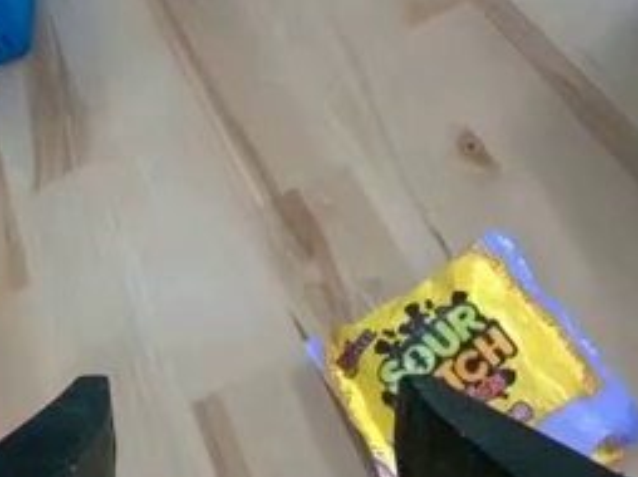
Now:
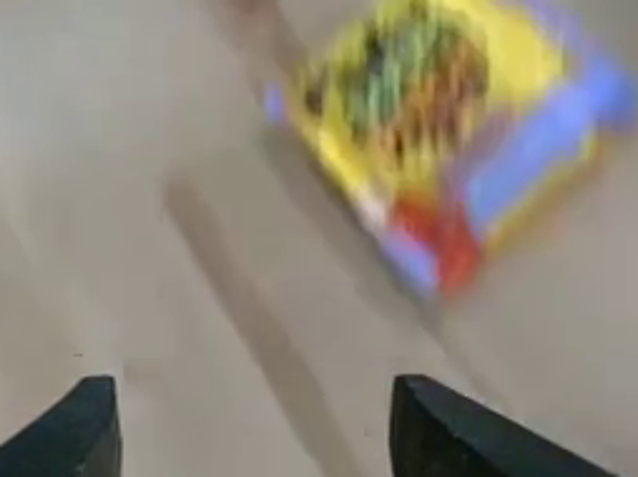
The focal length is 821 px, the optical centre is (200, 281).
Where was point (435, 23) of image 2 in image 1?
[473, 309]
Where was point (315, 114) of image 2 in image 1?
[351, 366]
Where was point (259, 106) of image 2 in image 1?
[300, 348]
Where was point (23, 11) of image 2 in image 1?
[97, 205]
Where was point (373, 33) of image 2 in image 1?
[414, 304]
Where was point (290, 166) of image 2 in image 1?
[319, 409]
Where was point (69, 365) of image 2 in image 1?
out of view
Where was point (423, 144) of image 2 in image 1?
hidden
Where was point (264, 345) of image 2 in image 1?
out of view
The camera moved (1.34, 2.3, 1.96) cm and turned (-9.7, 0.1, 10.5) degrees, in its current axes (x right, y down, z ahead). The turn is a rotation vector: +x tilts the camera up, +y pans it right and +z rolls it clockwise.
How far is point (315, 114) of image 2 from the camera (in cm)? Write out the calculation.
Same point in image 1: (351, 366)
Lens distortion: small
Without the rotation = (351, 366) rotated by (9.7, -0.1, -10.5) degrees = (350, 199)
Disparity in y = 199 - 114 = 85 px
Pixels from centre = 199 - 281 = -82 px
Depth = (focal length × move down - pixels from centre × move ahead) / disparity = (821 × 2.3 - (-82) × 1.96) / 85 = (1888.3 - (-160.72)) / 85 = 2049.02 / 85 = 24.1 cm
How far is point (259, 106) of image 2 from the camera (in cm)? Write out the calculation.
Same point in image 1: (300, 348)
Lens distortion: small
Without the rotation = (300, 348) rotated by (9.7, -0.1, -10.5) degrees = (297, 190)
Disparity in y = 190 - 106 = 84 px
Pixels from centre = 190 - 281 = -91 px
Depth = (focal length × move down - pixels from centre × move ahead) / disparity = (821 × 2.3 - (-91) × 1.96) / 84 = (1888.3 - (-178.36)) / 84 = 2066.66 / 84 = 24.6 cm
